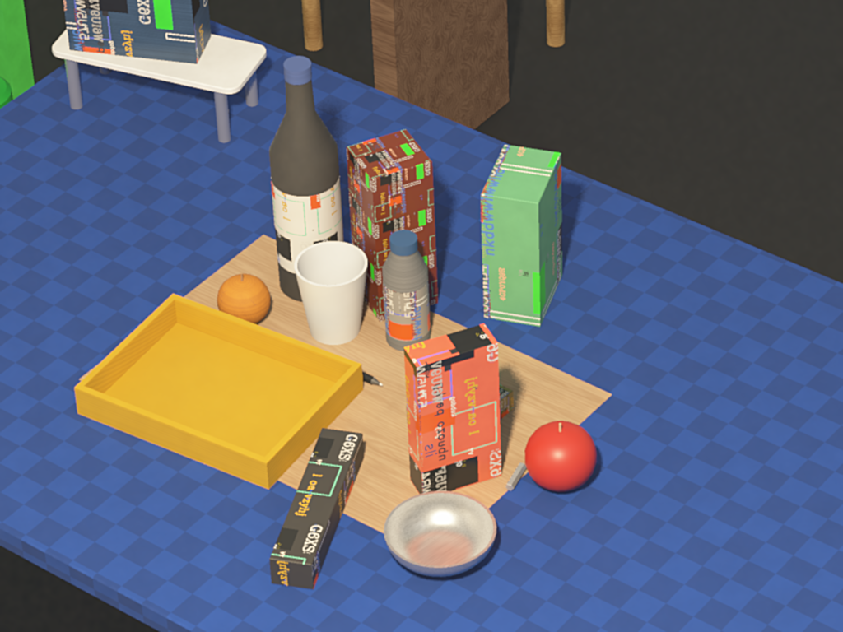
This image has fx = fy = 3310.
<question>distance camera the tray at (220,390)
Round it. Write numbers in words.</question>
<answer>Three hundred sixty-one centimetres.</answer>
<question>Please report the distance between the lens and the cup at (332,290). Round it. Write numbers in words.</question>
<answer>Three hundred sixty-one centimetres.</answer>
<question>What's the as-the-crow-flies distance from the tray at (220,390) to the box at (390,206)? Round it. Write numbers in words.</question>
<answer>Twenty-seven centimetres.</answer>
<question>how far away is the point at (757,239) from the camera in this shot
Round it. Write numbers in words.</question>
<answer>Four hundred seventy-eight centimetres.</answer>
